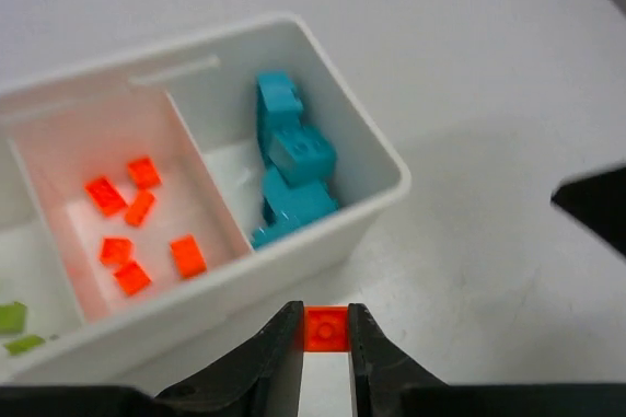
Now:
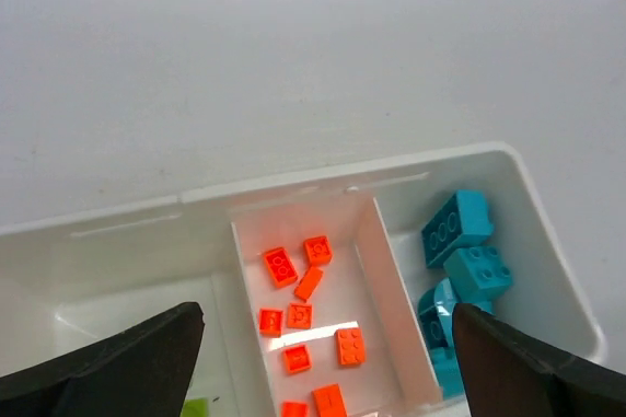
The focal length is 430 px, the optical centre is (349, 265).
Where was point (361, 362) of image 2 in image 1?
[203, 271]
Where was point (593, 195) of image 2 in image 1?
[433, 79]
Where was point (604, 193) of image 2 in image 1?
[443, 75]
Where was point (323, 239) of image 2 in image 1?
[145, 158]
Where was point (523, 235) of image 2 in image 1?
[327, 100]
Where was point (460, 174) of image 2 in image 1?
[256, 56]
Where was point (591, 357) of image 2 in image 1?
[398, 189]
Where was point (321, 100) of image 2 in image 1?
[135, 35]
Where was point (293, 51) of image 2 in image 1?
out of view
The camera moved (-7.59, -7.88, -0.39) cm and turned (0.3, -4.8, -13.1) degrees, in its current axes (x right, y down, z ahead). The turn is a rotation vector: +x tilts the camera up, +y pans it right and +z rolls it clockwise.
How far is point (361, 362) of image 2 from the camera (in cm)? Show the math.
Same point in image 1: (203, 271)
Lens distortion: small
Corrected for the turn = (203, 271) rotated by (-0.3, 4.8, 13.1) degrees = (244, 245)
Disparity in x = 244 − 361 = -117 px
Pixels from centre = 244 − 349 = -105 px
Depth = (focal length × move right − pixels from centre × move ahead) ÷ disparity = (430 × (-7.59) − (-105) × (-0.39)) ÷ (-117) = (-3263.7 − 40.95) ÷ (-117) = -3304.65 ÷ (-117) = 28.2 cm
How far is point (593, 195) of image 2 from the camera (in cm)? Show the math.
Same point in image 1: (433, 79)
Lens distortion: small
Corrected for the turn = (433, 79) rotated by (-0.3, 4.8, 13.1) degrees = (512, 106)
Disparity in y = 106 − 195 = -89 px
Pixels from centre = 106 − 265 = -159 px
Depth = (focal length × move down − pixels from centre × move ahead) ÷ disparity = (430 × (-7.88) − (-159) × (-0.39)) ÷ (-89) = (-3388.4 − 62.01) ÷ (-89) = -3450.41 ÷ (-89) = 38.8 cm
